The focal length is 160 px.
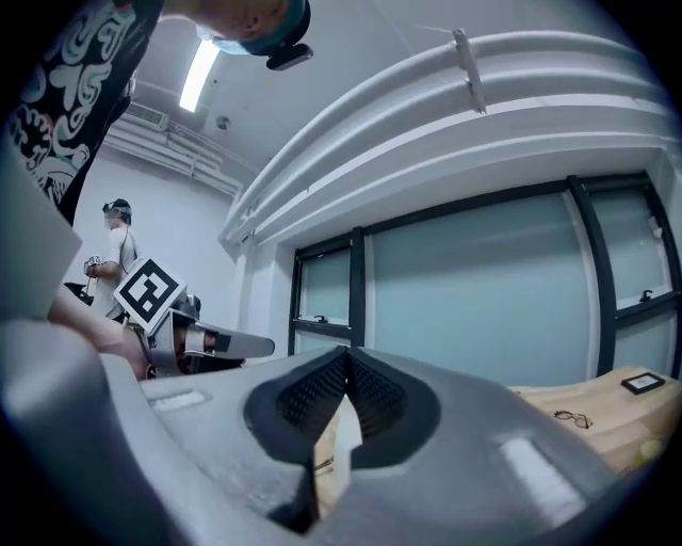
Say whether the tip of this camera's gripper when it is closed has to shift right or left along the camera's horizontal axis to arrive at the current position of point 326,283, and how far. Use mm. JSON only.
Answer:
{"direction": "left", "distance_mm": 153}

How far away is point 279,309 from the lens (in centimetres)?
173.3

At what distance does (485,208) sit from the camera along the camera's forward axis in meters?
0.849

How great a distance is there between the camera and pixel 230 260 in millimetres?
2288

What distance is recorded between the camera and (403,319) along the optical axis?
109.1 cm

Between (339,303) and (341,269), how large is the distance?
1.072 feet

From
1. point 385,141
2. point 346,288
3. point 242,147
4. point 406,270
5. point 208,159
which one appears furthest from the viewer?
point 242,147

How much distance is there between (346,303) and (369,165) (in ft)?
3.687

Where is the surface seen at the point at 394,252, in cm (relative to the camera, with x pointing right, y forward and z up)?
(42.2, 124.8, 12.6)

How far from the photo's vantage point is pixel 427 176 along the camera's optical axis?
816 mm

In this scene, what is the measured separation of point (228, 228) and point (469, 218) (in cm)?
258.9

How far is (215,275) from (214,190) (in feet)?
4.646

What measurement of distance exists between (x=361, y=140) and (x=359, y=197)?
41.1 cm

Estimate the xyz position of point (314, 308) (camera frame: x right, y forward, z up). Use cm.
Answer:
(-29.4, 169.6, -44.1)

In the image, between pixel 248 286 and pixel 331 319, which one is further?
pixel 248 286

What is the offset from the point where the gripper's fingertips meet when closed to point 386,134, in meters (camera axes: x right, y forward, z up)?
(0.255, 0.629, 0.800)

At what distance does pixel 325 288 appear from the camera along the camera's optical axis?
1648mm

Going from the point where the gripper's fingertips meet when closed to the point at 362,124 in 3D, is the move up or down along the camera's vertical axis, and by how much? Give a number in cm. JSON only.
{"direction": "up", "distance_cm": 88.4}

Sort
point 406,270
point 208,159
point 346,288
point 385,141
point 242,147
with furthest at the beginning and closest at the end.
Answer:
point 242,147, point 208,159, point 346,288, point 406,270, point 385,141

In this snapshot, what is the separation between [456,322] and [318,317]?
1226mm

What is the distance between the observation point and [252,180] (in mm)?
2396

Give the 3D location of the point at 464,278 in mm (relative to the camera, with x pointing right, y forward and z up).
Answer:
(780, 885, -70)

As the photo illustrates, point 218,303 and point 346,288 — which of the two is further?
point 218,303

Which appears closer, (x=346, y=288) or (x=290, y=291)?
(x=346, y=288)

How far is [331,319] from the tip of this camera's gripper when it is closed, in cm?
147.5

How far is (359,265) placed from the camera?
4.338 feet

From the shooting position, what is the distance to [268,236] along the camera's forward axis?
2.056m
